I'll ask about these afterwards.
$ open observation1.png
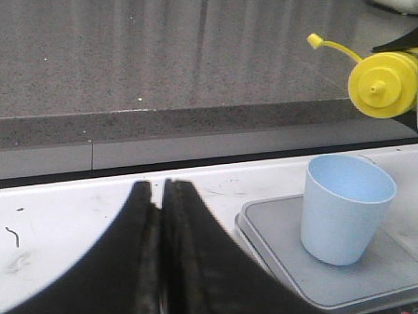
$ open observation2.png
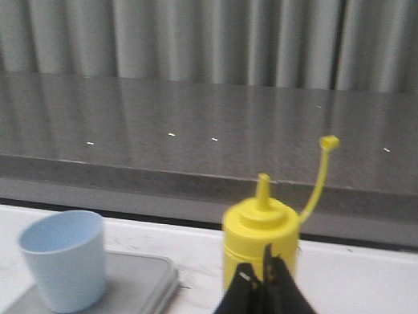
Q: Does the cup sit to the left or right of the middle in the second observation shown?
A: left
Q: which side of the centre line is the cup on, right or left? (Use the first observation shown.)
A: right
